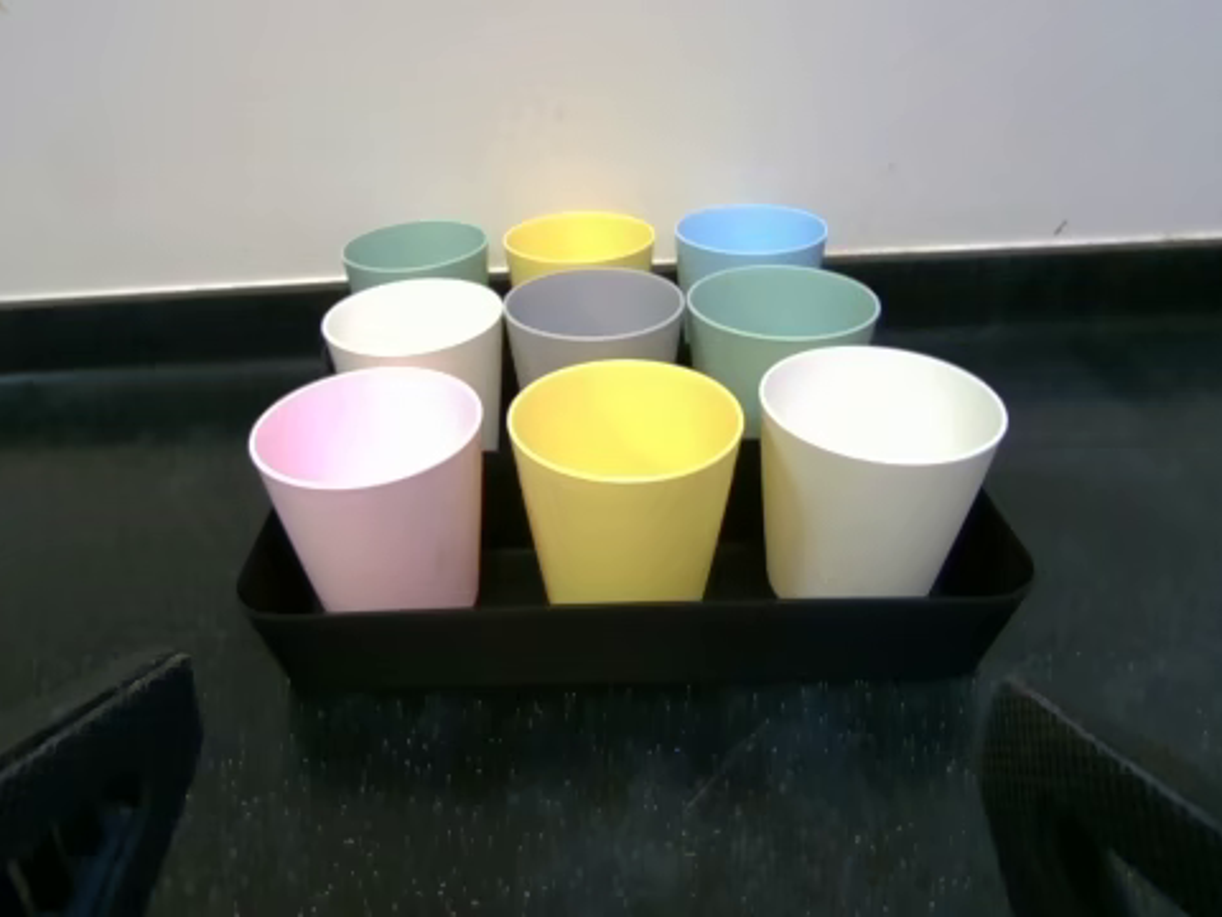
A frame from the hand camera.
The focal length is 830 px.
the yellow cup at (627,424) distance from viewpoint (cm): 30.4
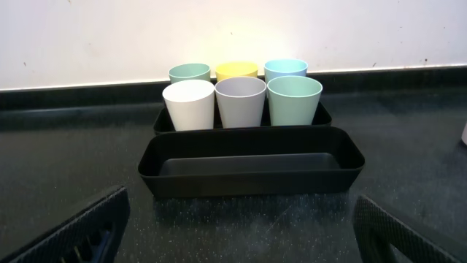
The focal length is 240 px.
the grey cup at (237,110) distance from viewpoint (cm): 34.3
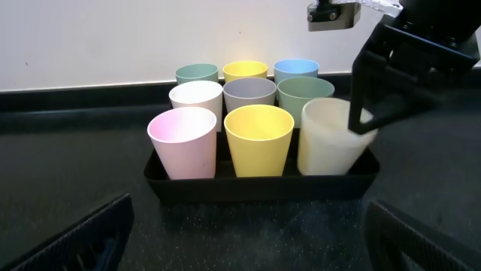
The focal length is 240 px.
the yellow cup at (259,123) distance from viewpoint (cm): 30.3
